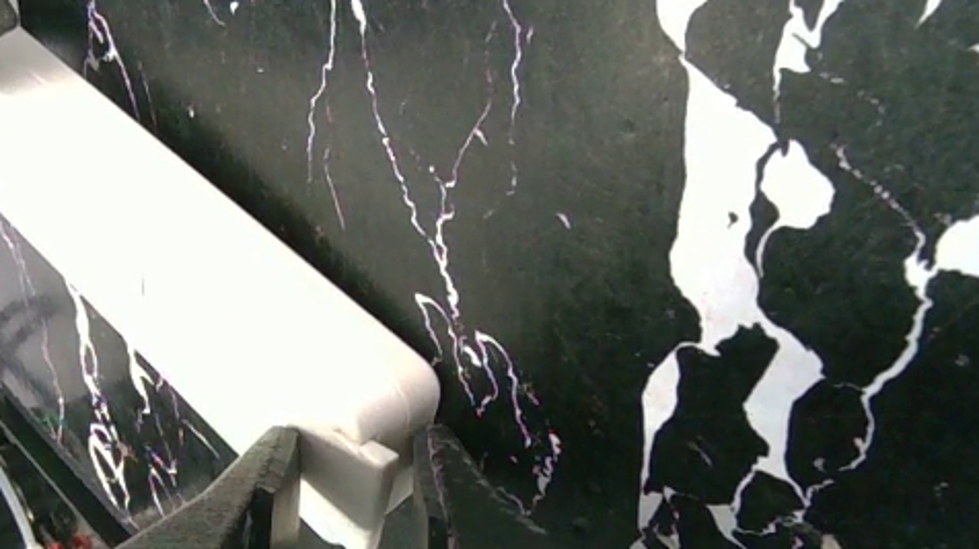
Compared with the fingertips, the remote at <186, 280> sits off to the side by 1.2 inches left.
